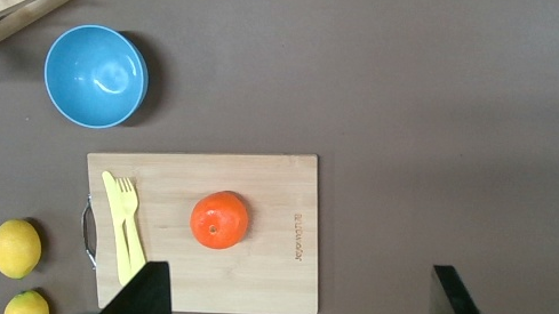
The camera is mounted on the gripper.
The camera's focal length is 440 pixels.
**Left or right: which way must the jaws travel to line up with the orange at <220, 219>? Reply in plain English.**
Relative to my fingers, the orange at <220, 219> is on my left.

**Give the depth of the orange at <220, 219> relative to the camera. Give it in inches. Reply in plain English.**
Looking through the camera, the orange at <220, 219> is about 22.6 inches away.

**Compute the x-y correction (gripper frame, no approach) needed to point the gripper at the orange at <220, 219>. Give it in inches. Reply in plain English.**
The sideways and vertical offset from the gripper's axis to the orange at <220, 219> is 5.2 inches left and 3.9 inches down.

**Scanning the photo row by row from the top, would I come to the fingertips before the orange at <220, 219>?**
No.

